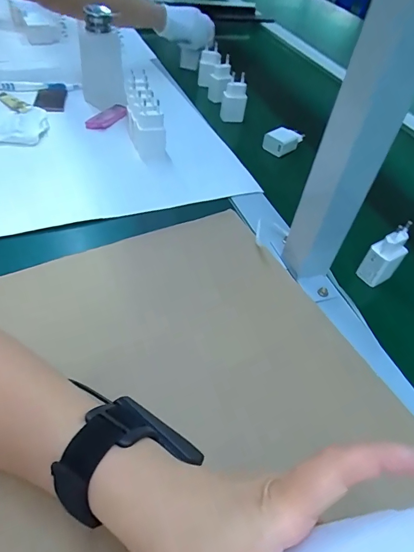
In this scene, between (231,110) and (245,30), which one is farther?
(245,30)

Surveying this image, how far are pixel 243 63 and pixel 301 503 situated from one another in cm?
148.3

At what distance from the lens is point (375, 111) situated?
0.971 feet

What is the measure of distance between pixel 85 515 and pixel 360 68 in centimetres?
34.1

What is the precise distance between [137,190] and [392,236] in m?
0.418

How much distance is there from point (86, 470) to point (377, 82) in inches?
12.58

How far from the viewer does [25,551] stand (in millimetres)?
250

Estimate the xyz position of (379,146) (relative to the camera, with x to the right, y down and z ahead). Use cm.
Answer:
(14.4, -10.8, 32.0)

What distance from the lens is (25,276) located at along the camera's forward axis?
385mm

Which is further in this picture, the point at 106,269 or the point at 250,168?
the point at 250,168

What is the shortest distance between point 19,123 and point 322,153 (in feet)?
1.523

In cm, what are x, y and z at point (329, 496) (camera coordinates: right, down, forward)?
(5.1, 9.1, 15.9)

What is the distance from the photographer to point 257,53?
135.4 cm

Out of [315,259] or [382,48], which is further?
[315,259]

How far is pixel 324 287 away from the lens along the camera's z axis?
0.417 metres

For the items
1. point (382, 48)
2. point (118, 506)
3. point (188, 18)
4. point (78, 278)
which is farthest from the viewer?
point (188, 18)

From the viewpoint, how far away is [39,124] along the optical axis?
55.3 centimetres

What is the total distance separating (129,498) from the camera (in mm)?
182

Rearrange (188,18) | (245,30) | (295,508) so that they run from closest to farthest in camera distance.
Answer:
(295,508) → (188,18) → (245,30)

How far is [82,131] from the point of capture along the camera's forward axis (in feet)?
1.982

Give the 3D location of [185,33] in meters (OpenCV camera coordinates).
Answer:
(-0.046, -0.511, 0.807)

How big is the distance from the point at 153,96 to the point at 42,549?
1.722ft

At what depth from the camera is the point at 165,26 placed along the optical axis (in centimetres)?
76.0
